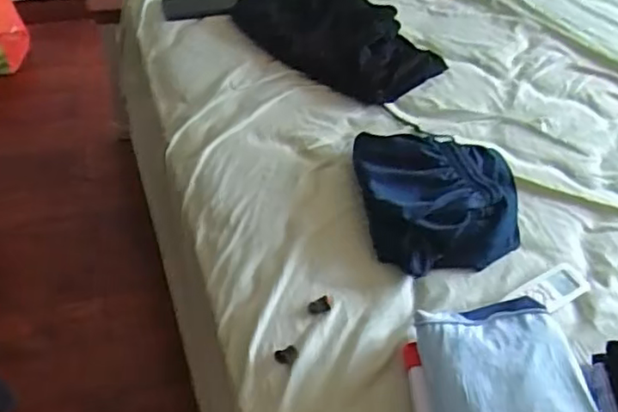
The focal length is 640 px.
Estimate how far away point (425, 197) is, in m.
0.935
